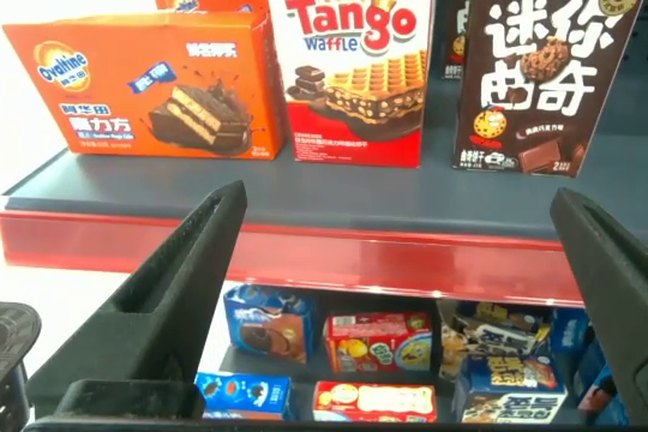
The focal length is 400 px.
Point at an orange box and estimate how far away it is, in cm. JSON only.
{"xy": [163, 78], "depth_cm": 27.8}
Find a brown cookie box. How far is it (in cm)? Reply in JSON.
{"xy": [541, 83], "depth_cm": 25.3}
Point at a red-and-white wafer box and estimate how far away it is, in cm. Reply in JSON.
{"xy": [357, 78], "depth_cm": 26.1}
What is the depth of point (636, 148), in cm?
32.7
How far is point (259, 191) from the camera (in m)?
0.282
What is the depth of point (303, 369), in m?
0.607
